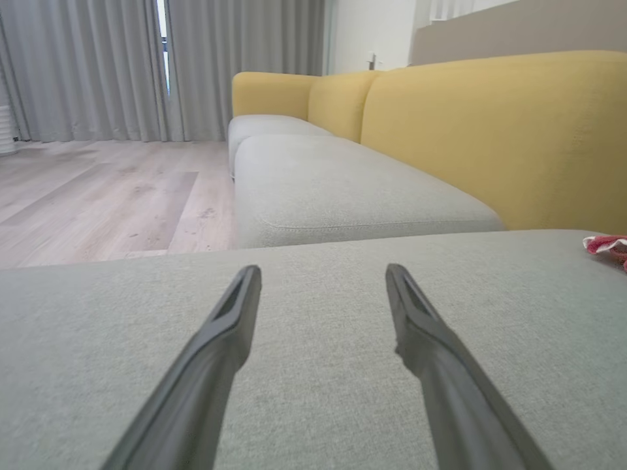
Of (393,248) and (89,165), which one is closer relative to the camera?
(393,248)

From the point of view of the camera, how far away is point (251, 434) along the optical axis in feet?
0.55

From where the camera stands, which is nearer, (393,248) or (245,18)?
(393,248)

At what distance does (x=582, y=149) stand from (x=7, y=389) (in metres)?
0.86

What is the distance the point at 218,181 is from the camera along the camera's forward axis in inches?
79.52

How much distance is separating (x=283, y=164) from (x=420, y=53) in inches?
47.71

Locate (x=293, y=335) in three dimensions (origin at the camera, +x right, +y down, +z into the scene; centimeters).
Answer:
(-1.5, 7.6, 23.6)

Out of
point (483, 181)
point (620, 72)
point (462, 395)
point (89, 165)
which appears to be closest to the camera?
point (462, 395)

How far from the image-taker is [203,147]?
3013 millimetres

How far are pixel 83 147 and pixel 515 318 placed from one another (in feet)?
11.36

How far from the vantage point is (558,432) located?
172 mm

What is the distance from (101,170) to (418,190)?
2182mm

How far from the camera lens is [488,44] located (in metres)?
1.19

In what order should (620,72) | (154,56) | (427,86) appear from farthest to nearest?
(154,56), (427,86), (620,72)

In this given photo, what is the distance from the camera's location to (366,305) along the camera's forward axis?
27.4 centimetres

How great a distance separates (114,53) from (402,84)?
2.92 meters

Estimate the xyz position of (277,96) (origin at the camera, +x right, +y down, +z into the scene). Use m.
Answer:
(-0.281, -1.084, 2.558)

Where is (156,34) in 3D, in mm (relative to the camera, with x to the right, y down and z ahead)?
(-1419, -1819, 2940)

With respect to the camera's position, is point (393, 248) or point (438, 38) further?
point (438, 38)

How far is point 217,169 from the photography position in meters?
2.30

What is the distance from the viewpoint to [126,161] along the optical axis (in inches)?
93.54

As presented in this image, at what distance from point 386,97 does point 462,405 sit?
4.698 ft

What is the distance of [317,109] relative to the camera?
2326 millimetres
